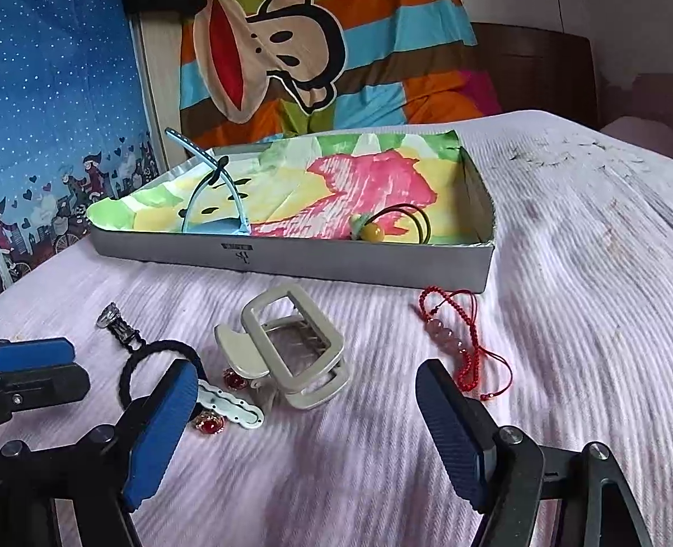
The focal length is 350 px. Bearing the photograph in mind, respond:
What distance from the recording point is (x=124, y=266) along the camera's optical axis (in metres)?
0.259

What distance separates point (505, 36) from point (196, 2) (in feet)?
4.496

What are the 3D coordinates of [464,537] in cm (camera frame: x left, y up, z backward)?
(-4.8, -9.2, -8.8)

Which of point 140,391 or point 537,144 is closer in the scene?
point 140,391

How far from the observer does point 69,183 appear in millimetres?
737

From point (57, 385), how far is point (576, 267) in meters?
0.303

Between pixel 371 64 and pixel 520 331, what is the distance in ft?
4.590

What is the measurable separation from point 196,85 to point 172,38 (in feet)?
0.881

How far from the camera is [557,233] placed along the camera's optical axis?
0.227 m

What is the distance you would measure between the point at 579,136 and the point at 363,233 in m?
0.364

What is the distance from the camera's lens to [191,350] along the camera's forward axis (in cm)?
18.4

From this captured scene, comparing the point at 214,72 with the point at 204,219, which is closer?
the point at 204,219

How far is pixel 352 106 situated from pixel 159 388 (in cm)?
131.9

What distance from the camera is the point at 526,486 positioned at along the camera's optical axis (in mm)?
53

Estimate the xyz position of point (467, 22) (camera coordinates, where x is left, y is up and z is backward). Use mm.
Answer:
(-618, 1106, -1150)

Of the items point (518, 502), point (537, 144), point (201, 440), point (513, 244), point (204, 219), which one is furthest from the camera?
point (537, 144)

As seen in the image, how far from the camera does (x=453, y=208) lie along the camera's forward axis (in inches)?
11.67

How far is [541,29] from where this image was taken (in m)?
1.082

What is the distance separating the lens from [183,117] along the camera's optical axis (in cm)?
128.2

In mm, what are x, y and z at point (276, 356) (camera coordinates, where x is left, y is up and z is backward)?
(27, -38, -151)

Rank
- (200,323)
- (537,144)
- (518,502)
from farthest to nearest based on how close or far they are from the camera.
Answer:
(537,144) → (200,323) → (518,502)

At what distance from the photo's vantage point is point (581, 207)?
0.794ft

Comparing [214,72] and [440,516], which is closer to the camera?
[440,516]
